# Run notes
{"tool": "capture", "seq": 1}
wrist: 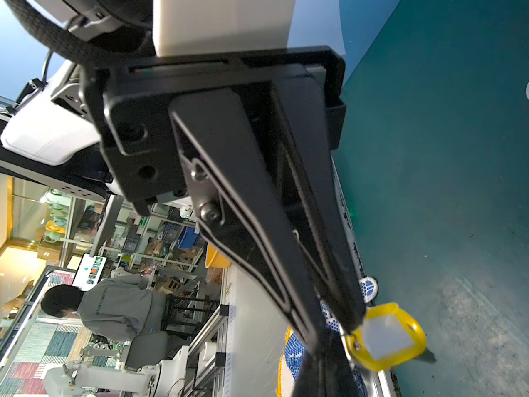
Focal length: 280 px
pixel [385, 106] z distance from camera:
44.8cm
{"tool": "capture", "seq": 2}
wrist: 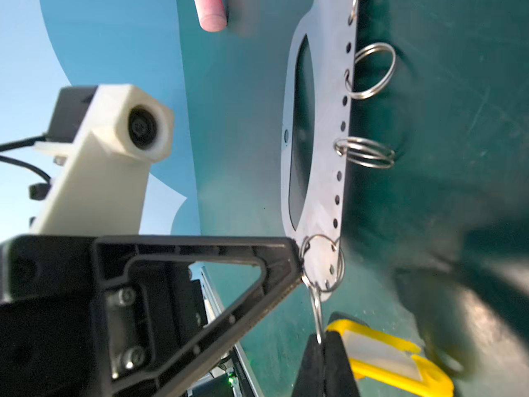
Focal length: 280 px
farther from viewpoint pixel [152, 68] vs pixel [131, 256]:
pixel [152, 68]
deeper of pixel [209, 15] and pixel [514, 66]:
pixel [209, 15]
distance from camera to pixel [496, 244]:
7.2cm
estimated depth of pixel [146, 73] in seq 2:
57.9cm
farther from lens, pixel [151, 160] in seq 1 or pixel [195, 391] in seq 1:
pixel [195, 391] in seq 1
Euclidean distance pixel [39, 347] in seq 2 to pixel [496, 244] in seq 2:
14.7cm
